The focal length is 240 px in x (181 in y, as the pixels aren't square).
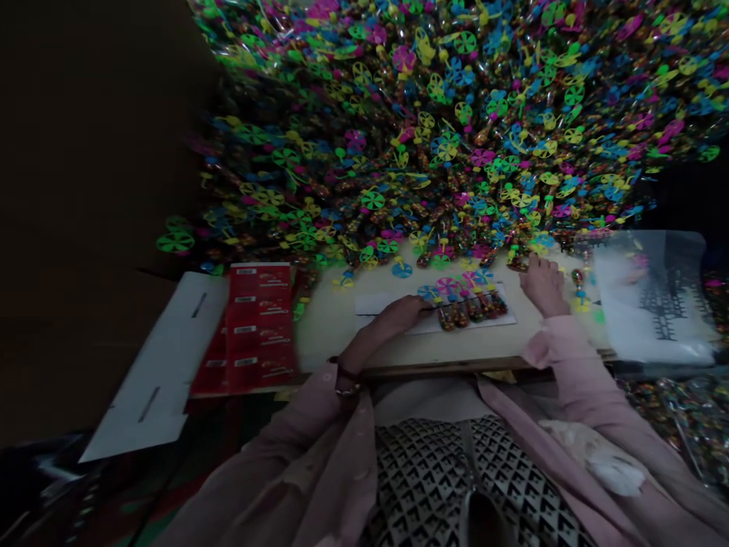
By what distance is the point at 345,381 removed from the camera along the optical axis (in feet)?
1.14

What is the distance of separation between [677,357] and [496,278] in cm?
42.4

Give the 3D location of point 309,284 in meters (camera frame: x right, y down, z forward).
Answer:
(-0.098, 0.029, 0.516)

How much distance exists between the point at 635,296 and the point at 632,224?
0.24 m

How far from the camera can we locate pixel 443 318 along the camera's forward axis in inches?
16.28

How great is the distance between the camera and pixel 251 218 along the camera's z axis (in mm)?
536

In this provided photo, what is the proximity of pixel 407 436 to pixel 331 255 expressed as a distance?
419 mm

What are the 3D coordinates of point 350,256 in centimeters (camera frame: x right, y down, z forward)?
(-2.5, -4.5, 51.7)

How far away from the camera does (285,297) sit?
49.2cm

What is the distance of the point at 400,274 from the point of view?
1.666ft

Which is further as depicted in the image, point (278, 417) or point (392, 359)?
point (392, 359)

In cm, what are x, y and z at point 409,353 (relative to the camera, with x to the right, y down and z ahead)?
(7.8, 18.4, 41.5)

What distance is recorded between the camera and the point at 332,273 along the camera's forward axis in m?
0.52

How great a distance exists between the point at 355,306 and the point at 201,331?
24.6 cm

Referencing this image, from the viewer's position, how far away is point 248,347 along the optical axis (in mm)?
458

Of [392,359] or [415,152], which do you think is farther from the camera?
[415,152]

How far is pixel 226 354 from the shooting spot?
45.4cm

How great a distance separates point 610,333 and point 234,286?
2.393ft

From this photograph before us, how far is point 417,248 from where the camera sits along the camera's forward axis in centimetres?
51.3

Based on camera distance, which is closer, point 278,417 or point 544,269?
point 278,417

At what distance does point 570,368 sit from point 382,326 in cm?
30.1
